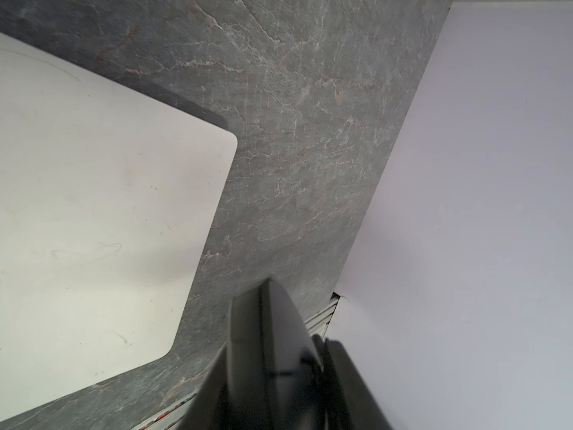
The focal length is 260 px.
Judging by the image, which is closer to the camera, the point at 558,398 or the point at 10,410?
the point at 10,410

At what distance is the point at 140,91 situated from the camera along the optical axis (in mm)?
162

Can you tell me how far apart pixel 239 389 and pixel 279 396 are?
10 mm

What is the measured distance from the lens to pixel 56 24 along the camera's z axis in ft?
0.399

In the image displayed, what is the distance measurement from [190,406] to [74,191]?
138 mm

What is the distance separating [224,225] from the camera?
273 millimetres

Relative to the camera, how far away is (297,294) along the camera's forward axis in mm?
500

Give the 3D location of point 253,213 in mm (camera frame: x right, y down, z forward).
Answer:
(-38, -2, 300)

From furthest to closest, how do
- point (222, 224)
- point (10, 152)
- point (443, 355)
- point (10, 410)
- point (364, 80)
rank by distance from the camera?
point (443, 355), point (364, 80), point (222, 224), point (10, 410), point (10, 152)

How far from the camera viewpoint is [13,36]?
113 millimetres

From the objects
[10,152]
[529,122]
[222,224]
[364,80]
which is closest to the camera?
[10,152]

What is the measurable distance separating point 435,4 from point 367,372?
30.91 inches

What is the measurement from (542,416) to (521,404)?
1.25 inches

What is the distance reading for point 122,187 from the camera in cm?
16.6

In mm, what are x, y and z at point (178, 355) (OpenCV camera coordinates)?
(-123, 147, 296)

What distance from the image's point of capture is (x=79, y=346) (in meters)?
0.185

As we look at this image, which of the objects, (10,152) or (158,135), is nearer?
(10,152)

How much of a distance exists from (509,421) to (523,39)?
0.705 meters

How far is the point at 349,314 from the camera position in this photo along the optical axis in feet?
2.368

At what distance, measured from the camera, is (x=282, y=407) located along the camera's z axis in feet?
0.209

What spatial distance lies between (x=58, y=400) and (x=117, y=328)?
70 mm

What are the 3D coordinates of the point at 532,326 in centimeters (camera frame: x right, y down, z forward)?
(47.3, 20.0, 53.3)
